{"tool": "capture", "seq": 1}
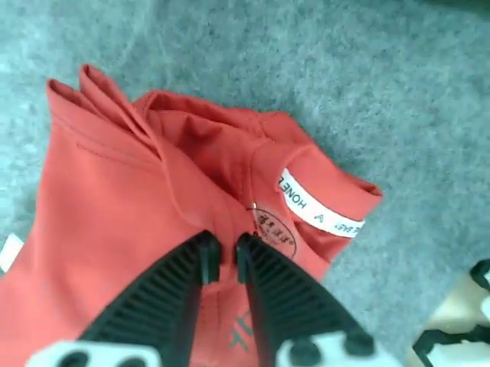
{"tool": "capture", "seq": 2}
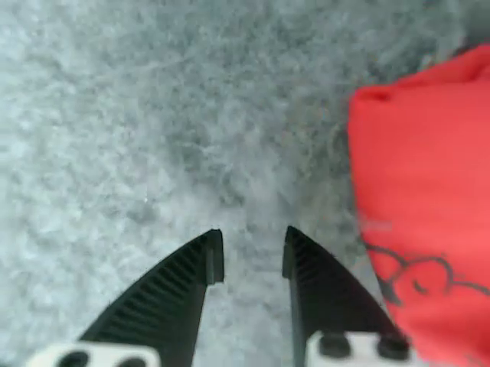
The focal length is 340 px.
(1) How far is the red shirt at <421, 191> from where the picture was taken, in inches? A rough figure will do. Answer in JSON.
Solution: {"value_in": 4}
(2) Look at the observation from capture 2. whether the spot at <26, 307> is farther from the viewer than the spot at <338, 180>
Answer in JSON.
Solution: {"value": true}
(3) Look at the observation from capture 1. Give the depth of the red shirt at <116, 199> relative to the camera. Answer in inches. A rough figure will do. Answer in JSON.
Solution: {"value_in": 5}
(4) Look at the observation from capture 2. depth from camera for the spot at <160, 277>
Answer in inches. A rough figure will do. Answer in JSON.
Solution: {"value_in": 4}
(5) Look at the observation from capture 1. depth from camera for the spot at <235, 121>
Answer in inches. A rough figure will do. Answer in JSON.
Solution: {"value_in": 6}
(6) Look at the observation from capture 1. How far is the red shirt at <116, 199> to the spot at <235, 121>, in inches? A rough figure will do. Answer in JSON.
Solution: {"value_in": 2}
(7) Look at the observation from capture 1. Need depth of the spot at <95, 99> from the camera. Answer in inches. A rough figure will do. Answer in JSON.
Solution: {"value_in": 5}
